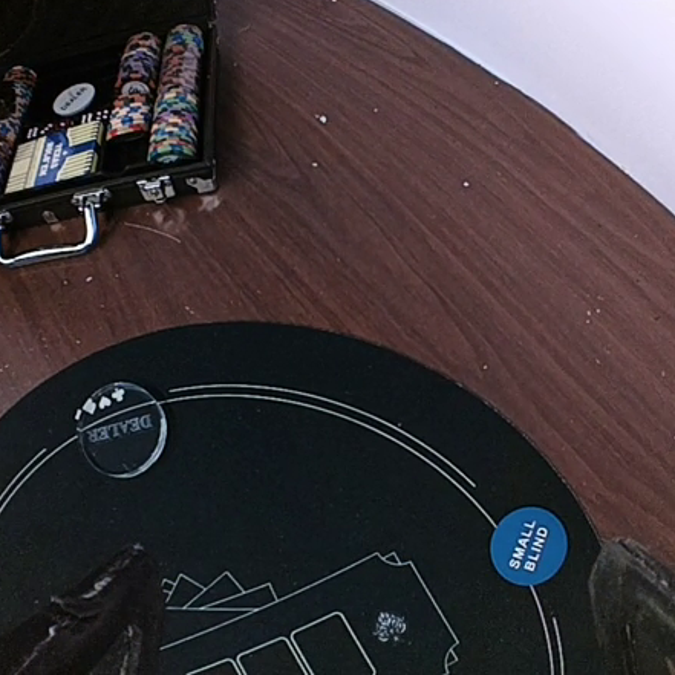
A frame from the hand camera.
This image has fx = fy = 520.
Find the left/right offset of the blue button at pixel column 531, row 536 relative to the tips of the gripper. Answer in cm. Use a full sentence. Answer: The TCP must translate sideways to align with the blue button at pixel column 531, row 536, by 9.6 centimeters to the right.
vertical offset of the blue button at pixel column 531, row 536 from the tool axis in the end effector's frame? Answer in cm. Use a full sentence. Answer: The TCP, moving up or down in the end effector's frame to center on the blue button at pixel column 531, row 536, needs to go 15.3 centimeters down.
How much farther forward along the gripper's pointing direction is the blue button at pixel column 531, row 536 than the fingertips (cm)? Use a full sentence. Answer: The blue button at pixel column 531, row 536 lies ahead of the gripper tips, along the gripper axis, by 14.0 centimeters.
